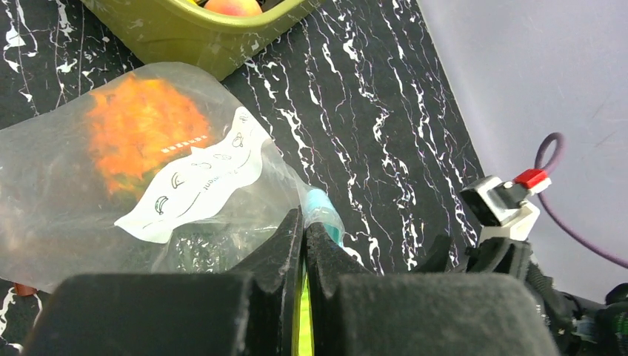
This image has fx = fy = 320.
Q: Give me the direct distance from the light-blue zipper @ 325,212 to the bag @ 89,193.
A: ~216 millimeters
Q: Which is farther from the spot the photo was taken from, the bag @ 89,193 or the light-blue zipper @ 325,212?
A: The bag
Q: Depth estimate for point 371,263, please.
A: ~471 millimeters
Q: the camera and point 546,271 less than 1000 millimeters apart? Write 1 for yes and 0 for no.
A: 1
